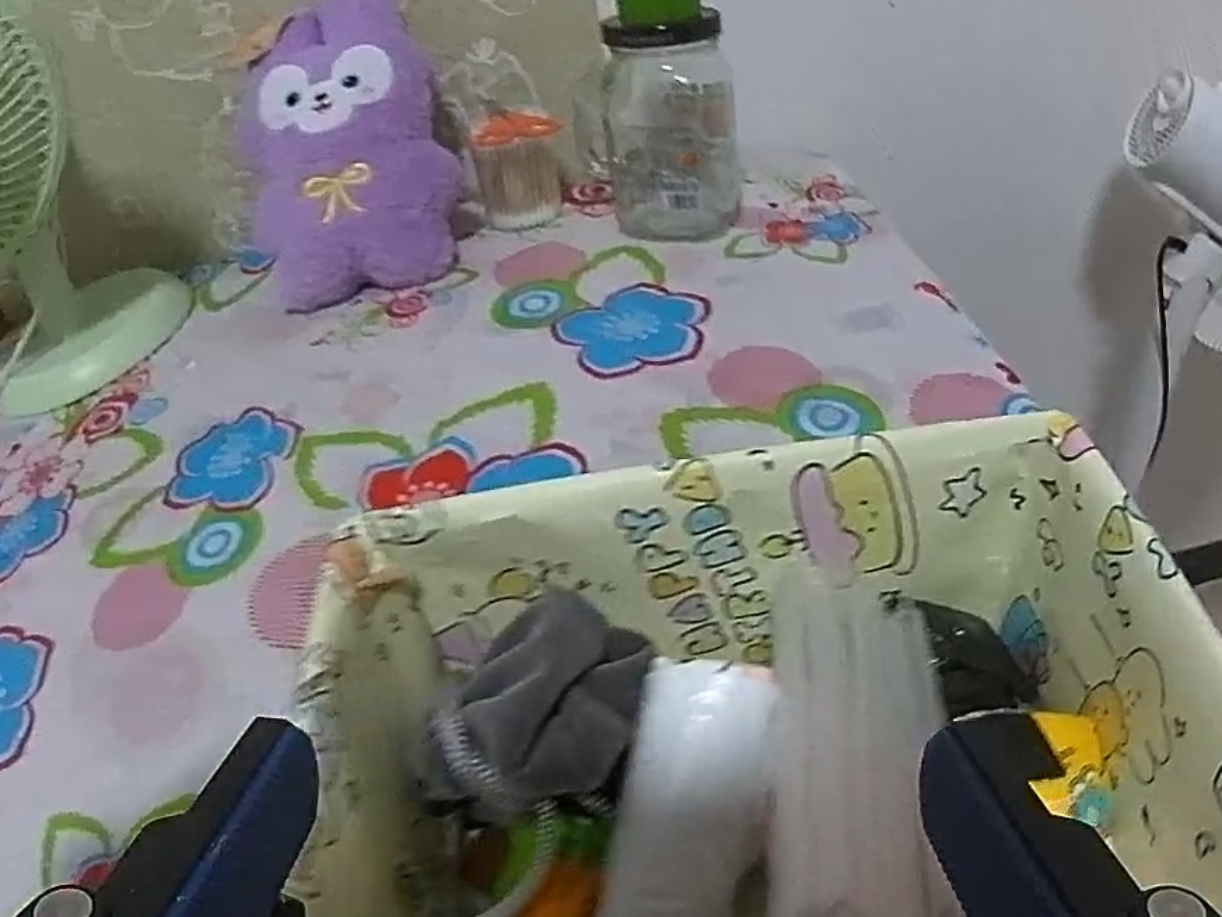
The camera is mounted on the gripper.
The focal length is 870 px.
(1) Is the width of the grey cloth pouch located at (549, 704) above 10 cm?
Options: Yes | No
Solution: No
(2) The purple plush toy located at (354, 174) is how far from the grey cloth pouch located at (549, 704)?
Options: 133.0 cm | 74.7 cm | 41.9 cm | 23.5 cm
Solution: 41.9 cm
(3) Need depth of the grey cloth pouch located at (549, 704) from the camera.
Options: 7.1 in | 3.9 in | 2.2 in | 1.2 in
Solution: 7.1 in
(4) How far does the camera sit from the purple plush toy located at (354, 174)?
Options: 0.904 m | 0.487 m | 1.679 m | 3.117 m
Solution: 0.487 m
